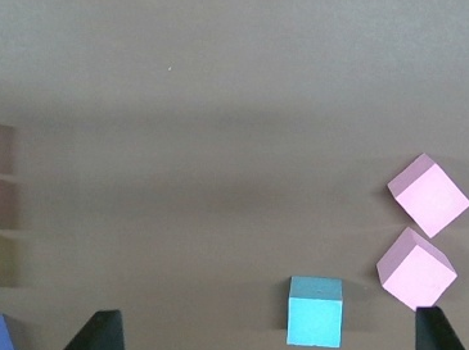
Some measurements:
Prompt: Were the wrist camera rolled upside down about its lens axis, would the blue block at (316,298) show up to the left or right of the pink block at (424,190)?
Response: Right

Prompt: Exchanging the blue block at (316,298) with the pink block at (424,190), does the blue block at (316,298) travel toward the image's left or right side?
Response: Right

